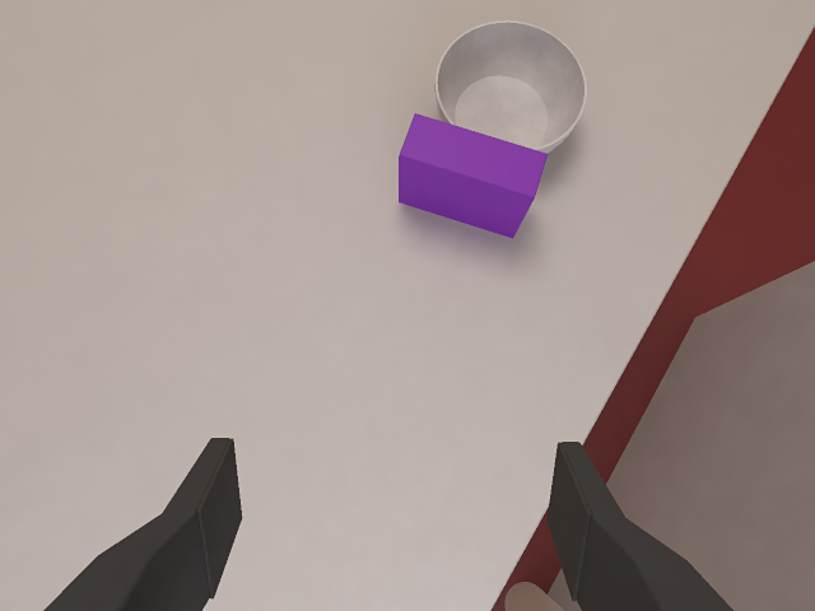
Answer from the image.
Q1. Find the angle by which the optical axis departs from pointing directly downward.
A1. 15°

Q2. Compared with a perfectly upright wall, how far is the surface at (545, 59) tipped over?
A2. 20°

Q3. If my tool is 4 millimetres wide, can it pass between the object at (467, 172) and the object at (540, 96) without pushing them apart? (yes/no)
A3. yes

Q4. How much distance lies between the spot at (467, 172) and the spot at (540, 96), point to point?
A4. 166 millimetres

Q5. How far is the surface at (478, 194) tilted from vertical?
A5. 0°

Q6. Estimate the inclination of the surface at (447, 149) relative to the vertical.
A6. 90°

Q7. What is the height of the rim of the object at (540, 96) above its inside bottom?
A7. 47 millimetres

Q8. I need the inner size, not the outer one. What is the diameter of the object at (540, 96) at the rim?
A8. 125 millimetres

